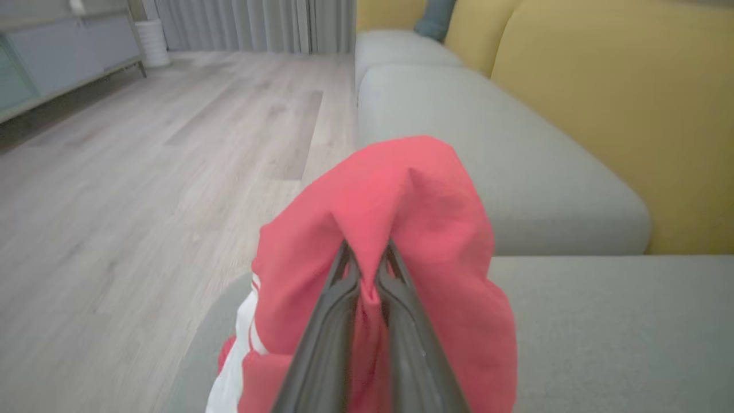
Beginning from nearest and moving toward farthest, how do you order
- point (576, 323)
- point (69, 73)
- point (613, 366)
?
1. point (613, 366)
2. point (576, 323)
3. point (69, 73)

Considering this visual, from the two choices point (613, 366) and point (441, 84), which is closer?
point (613, 366)

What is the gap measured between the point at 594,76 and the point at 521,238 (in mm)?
600

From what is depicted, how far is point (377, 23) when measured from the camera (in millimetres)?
2249

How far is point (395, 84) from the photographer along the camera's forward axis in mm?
1022

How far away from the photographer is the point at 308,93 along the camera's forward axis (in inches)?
80.59

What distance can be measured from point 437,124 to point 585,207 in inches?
15.21

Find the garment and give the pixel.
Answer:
[413, 195]

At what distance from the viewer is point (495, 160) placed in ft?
1.965

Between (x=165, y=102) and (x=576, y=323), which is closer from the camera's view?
(x=576, y=323)

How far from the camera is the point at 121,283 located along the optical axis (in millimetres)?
756

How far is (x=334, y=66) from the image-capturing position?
106.19 inches

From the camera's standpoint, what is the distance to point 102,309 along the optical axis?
2.282 feet

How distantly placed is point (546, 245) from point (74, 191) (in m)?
1.599

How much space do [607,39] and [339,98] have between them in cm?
156.3

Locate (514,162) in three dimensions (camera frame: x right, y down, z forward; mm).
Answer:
(315, -121, 595)

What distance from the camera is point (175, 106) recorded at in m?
1.758

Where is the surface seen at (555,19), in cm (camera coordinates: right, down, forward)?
(63.7, -67.4, 90.5)
